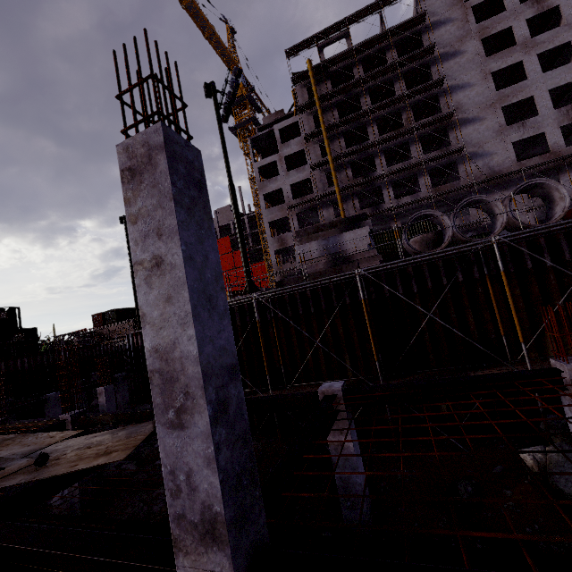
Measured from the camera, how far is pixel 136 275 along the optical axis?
2779mm

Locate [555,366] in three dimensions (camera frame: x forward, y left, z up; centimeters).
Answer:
(590, -556, -167)

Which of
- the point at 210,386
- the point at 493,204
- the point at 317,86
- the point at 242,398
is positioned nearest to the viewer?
the point at 210,386

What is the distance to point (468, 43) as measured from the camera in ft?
102

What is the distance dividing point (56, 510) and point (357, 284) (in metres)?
14.9

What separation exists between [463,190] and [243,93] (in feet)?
143

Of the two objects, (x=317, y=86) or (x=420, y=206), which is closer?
(x=420, y=206)

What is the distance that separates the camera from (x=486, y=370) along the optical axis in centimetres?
898

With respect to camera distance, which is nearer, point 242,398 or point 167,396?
point 167,396

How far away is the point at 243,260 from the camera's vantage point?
13883 mm

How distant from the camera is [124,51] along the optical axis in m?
3.02

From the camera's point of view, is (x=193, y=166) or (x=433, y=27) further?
(x=433, y=27)

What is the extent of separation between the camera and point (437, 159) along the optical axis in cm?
3141

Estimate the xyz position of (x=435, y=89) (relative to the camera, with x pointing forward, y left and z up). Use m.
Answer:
(31.94, -16.72, 21.91)

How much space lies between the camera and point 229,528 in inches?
93.2

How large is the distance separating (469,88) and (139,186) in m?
40.8

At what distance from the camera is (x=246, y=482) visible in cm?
271

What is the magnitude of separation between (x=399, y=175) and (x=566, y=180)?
50.1ft

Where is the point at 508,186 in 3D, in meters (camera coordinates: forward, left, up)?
(29.48, -22.99, 10.27)

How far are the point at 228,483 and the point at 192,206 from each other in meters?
2.58

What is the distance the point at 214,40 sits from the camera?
48750mm

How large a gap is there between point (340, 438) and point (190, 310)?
6033 millimetres

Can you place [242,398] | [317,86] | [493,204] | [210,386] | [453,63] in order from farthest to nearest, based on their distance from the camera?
[317,86]
[453,63]
[493,204]
[242,398]
[210,386]
